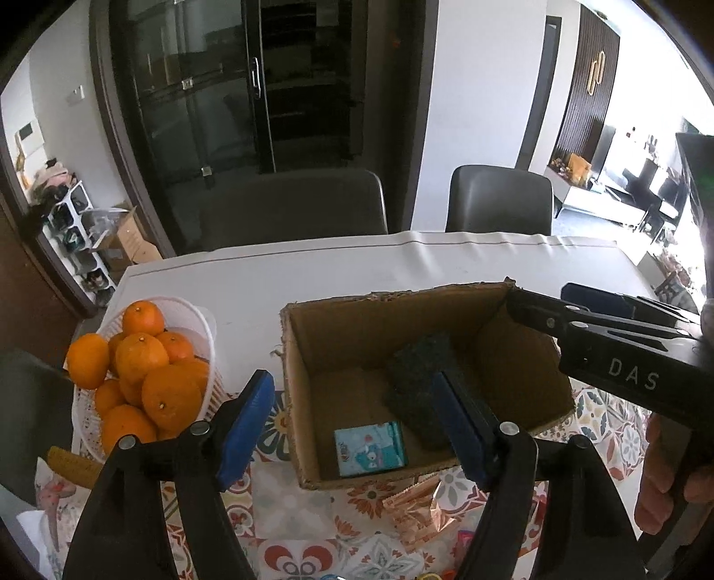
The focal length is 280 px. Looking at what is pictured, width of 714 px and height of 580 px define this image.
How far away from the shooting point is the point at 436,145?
1.128 metres

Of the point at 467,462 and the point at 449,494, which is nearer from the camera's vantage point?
the point at 467,462

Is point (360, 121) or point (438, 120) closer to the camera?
point (438, 120)

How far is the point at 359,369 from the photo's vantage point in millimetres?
333

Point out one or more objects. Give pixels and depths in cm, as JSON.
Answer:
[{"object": "crumpled copper foil wrapper", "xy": [414, 504], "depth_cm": 22.1}, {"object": "dark grey-green fuzzy cloth", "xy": [417, 383], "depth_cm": 29.1}, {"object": "open cardboard box", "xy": [393, 297], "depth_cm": 23.3}, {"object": "light blue tissue pack", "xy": [370, 449], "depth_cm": 24.8}]

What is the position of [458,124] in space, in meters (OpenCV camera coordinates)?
(0.501, -0.856, 1.040)

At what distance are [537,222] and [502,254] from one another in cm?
25.9

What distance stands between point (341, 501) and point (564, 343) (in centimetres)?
28.1

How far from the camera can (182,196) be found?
123.5 cm

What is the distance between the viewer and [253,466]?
0.267 meters

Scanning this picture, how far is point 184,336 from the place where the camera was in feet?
1.100

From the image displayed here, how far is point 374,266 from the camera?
0.473 meters

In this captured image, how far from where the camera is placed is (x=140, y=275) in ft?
1.504

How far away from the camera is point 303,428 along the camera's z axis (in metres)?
0.201

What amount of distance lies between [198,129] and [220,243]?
990 mm

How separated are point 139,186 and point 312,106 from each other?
1018mm

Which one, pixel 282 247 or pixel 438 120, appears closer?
pixel 282 247

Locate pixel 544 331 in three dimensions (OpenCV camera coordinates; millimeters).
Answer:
(93, 13, 110)
